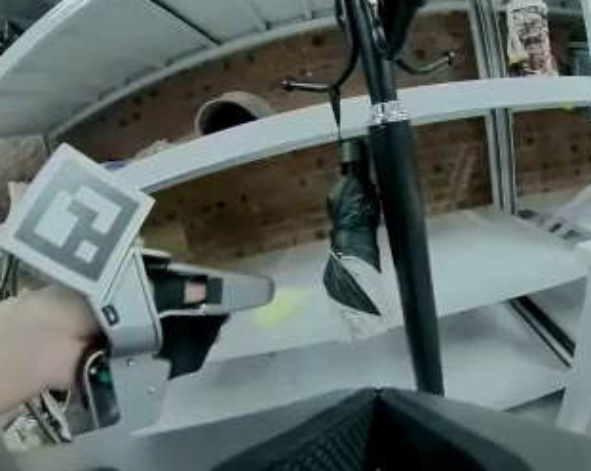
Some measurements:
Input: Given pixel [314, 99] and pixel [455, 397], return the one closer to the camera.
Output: pixel [455, 397]
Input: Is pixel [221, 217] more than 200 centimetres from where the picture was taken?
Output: no
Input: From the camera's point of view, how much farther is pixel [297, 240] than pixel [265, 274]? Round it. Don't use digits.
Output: twenty-five centimetres
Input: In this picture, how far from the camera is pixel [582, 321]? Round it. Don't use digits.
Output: thirty-two centimetres
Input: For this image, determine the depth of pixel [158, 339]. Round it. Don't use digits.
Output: sixteen centimetres
